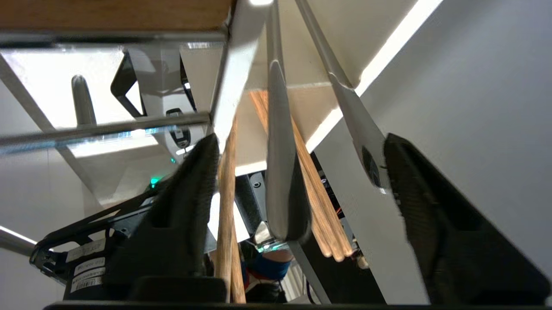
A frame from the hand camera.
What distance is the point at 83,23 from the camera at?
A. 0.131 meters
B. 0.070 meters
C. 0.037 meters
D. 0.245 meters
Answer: B
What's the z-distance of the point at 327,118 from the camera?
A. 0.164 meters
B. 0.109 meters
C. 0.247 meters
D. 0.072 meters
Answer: A
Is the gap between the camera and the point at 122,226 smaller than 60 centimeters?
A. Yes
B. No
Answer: A
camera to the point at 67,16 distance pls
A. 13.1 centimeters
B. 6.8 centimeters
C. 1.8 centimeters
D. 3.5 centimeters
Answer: B
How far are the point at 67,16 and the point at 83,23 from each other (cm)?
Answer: 0.3 centimeters.
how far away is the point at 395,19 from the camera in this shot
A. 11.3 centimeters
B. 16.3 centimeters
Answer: A
